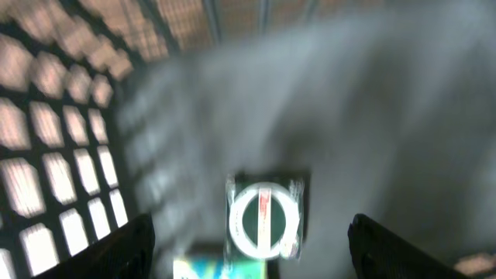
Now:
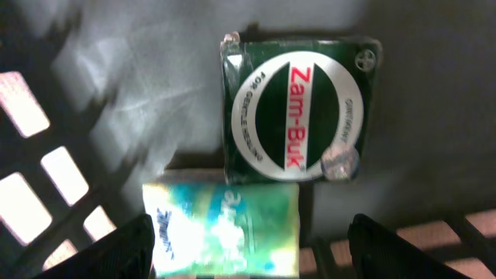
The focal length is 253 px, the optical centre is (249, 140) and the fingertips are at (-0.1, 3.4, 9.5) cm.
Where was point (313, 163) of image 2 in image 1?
[274, 247]
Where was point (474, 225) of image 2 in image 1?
out of view
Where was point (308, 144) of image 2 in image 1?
[270, 236]
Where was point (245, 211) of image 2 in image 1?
[235, 277]
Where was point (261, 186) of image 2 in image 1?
[244, 260]
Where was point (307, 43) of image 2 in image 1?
[267, 177]
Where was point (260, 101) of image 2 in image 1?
[244, 210]
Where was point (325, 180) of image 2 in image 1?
[283, 259]
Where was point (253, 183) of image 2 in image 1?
[239, 259]
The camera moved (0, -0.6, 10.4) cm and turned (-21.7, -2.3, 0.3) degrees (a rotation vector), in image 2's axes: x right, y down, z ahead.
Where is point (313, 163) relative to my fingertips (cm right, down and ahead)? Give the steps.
In image 1: (274, 247)
Lens distortion: small
Corrected for the turn = (274, 247) rotated by (21.7, 2.3, -0.3) degrees = (282, 145)
Disparity in x = 282 − 313 = -31 px
Pixels from centre = 282 − 249 = 33 px
Depth = (focal length × move right − pixels from centre × move ahead) / disparity = (253 × 0 − 33 × 10.4) / (-31) = (0 − 343.2) / (-31) = -343.2 / (-31) = 11.1 cm
Right of the camera = (x − centre x) × depth / focal length = (313 − 249) × 11.1 / 253 = 2.8 cm
Down from the camera = (y − centre y) × depth / focal length = (163 − 140) × 11.1 / 253 = 1.0 cm
Offset = (right, down, depth) − fingertips = (2.8, 1.0, 11.1) − (-0.1, 3.4, 9.5) = (2.9, -2.4, 1.6) cm
Between the fingers? no
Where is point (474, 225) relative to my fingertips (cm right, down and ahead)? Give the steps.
In image 1: out of view, so can't triangulate
Depth ≈ 12.8 cm
Right of the camera ≈ 11.6 cm
Down from the camera ≈ 4.4 cm
Offset = (right, down, depth) − fingertips = (11.6, 4.4, 12.8) − (-0.1, 3.4, 9.5) = (11.7, 1.0, 3.3) cm
Between the fingers? no
